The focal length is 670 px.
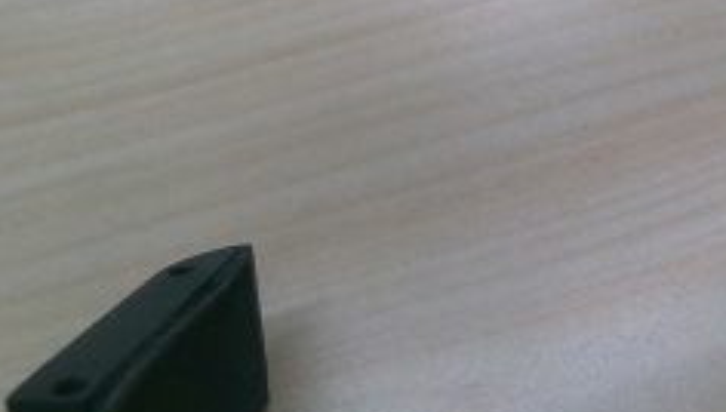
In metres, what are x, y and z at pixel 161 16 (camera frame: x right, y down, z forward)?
(-0.039, -0.038, 0.144)

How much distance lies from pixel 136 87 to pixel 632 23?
9.6 cm

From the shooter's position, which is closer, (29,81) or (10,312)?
(10,312)

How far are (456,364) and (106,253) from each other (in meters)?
0.060

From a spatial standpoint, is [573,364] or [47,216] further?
[47,216]

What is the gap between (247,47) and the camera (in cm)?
13.6

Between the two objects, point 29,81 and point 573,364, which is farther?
point 29,81

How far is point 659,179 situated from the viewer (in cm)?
10.9

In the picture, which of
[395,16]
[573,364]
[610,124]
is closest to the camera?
[573,364]

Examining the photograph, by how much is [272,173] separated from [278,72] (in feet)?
0.076

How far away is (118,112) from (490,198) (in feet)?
0.231

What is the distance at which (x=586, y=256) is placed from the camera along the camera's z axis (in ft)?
0.339

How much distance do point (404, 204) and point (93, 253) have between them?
2.02 inches

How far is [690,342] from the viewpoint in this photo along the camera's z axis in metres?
0.094

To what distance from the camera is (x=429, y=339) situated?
3.95 inches

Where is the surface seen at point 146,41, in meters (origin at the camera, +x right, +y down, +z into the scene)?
(-0.042, -0.032, 0.141)

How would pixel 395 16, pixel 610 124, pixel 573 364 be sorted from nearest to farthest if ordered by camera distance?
pixel 573 364 → pixel 610 124 → pixel 395 16

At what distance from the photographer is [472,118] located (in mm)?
120

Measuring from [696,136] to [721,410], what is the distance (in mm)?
49

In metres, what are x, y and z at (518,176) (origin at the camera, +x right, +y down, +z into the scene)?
(0.027, -0.005, 0.113)

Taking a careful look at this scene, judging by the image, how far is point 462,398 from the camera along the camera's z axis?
0.095 meters

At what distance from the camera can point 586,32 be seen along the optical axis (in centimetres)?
12.8

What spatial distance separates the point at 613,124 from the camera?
11.6 centimetres
